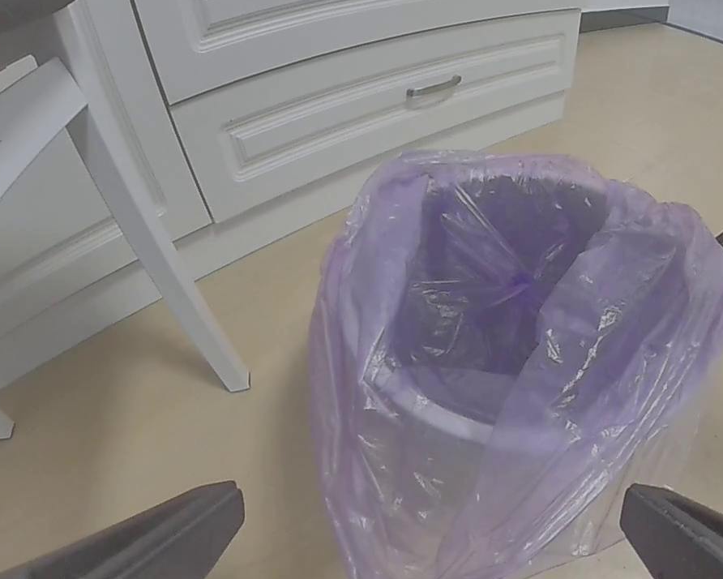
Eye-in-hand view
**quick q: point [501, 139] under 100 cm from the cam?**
Yes

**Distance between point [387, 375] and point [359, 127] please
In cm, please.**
52.9 cm

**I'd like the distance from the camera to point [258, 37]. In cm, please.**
47.2 cm

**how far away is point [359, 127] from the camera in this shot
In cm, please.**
63.3 cm

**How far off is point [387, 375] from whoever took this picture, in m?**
0.191 m

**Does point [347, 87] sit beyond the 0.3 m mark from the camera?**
Yes

